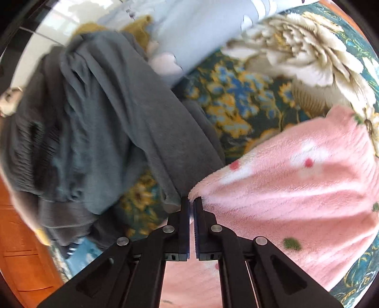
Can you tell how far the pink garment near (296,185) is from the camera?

10.2 cm

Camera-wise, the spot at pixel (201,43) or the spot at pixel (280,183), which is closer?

The spot at pixel (280,183)

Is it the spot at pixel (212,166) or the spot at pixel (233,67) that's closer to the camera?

The spot at pixel (212,166)

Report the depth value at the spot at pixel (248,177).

11.1 cm

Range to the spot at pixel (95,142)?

15.5 cm

